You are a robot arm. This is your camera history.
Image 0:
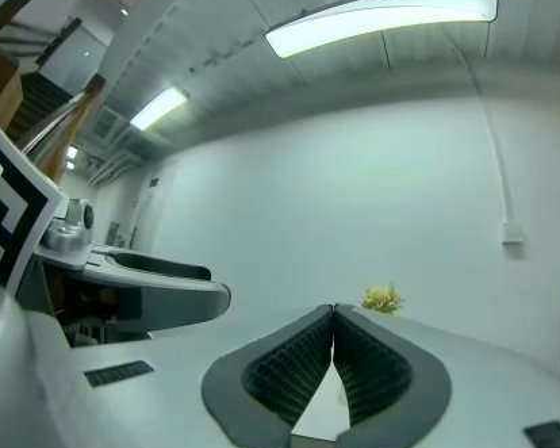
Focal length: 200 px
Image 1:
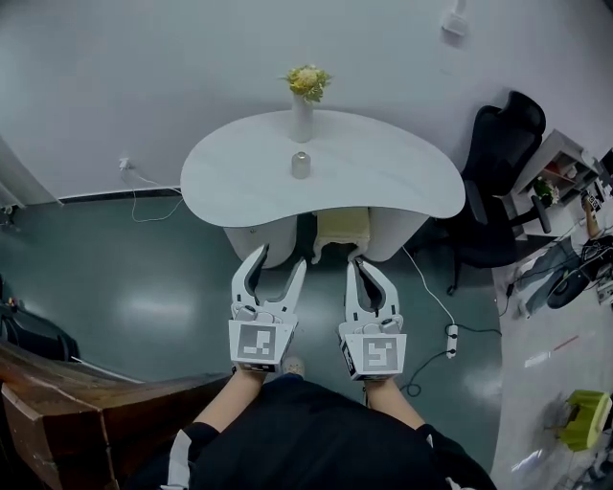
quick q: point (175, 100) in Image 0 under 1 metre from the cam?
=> no
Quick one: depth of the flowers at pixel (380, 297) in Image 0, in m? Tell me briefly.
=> Roughly 0.60 metres from the viewpoint.
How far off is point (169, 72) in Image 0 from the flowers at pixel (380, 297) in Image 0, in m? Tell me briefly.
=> 2.53 metres
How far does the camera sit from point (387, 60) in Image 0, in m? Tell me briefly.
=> Around 1.10 metres.
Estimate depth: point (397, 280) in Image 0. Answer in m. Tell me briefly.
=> 0.81 metres or so.
